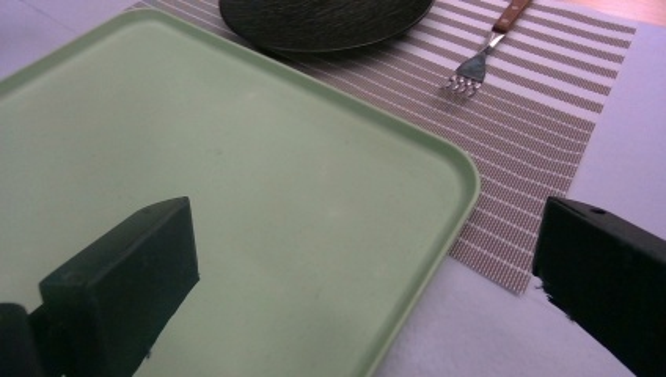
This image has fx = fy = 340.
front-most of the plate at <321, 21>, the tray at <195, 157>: tray
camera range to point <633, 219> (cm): 20.2
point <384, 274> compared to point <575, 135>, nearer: point <384, 274>
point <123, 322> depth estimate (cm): 6.1
